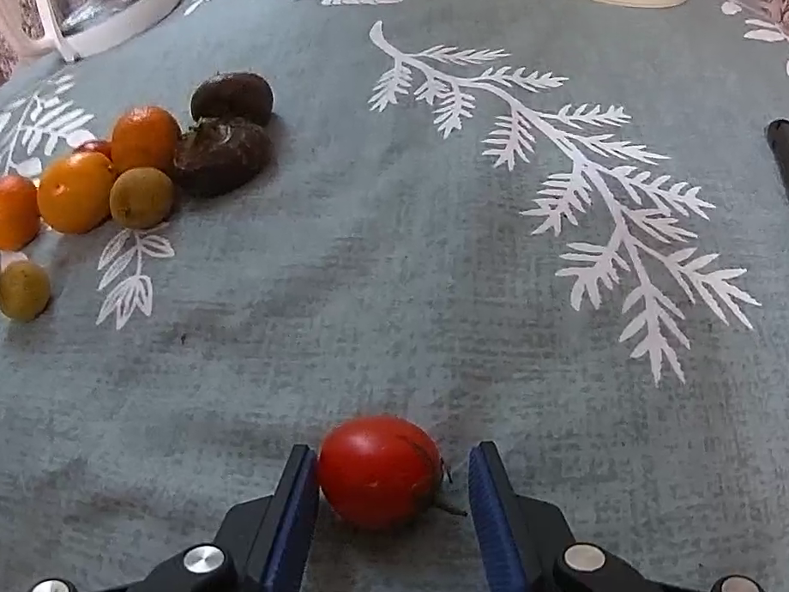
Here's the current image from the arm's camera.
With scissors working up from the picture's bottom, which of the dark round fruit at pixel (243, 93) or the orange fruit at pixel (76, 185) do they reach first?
The orange fruit.

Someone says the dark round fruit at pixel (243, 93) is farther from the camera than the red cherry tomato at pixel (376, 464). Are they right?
Yes.

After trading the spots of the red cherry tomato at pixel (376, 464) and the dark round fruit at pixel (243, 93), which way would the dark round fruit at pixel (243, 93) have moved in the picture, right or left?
Right.

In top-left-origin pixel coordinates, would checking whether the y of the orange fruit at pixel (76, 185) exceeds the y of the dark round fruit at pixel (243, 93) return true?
Yes.

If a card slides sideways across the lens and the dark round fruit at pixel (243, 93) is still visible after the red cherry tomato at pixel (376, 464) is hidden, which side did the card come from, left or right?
Right.

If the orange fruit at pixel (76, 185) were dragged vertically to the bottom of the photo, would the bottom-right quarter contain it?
No.

